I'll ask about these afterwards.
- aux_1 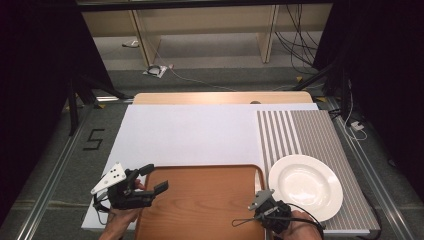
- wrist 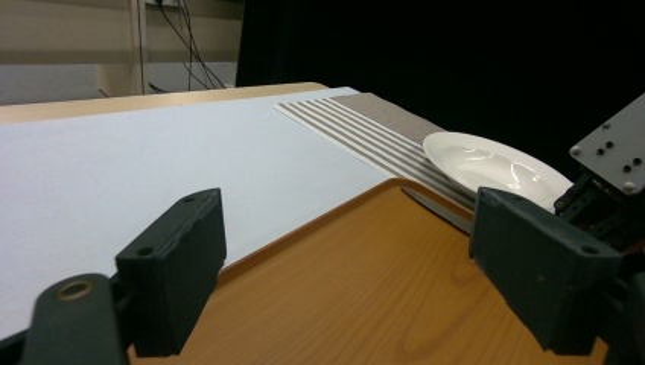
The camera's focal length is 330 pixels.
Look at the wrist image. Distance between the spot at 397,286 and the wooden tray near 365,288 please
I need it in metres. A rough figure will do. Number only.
0.03

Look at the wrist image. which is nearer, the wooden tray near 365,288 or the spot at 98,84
wooden tray near 365,288

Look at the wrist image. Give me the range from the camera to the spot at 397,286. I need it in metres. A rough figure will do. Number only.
0.27

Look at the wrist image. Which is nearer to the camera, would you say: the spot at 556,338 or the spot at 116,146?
spot at 556,338

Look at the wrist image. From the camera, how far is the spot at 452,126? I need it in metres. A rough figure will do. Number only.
0.87

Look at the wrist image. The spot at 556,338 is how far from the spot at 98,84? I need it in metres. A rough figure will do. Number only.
2.16

